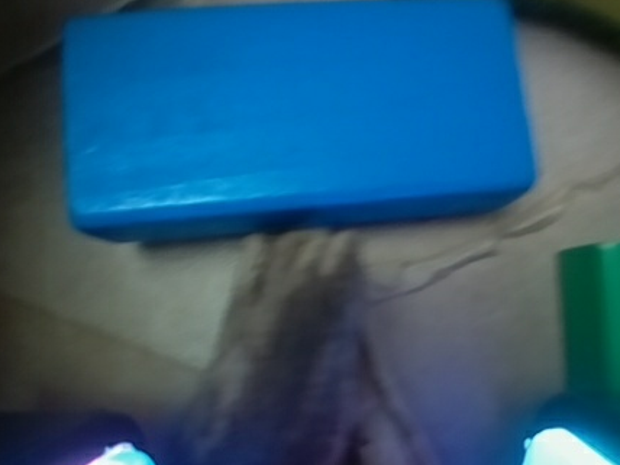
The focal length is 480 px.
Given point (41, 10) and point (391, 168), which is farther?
point (41, 10)

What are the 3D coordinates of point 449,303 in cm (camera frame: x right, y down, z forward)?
(2.2, 1.1, 7.5)

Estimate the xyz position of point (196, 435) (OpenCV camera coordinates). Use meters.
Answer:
(-0.016, 0.028, 0.065)

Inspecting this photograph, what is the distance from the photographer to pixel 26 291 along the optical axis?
79mm

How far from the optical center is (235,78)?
63mm

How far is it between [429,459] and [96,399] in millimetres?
55

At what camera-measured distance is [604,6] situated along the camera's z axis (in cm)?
6.8

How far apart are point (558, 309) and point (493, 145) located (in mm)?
31

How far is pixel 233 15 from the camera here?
65mm

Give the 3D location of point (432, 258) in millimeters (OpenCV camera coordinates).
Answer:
(19, 4, 76)

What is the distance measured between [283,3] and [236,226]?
3.0 centimetres

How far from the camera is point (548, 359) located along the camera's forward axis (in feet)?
0.242

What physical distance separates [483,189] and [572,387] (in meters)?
0.037

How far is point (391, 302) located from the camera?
0.248 ft

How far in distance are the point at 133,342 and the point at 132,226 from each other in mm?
24

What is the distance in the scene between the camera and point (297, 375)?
0.057 meters

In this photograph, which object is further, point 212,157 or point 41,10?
point 41,10

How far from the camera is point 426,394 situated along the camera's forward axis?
7.4 centimetres

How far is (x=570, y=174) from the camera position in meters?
0.077

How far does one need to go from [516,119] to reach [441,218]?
0.064ft
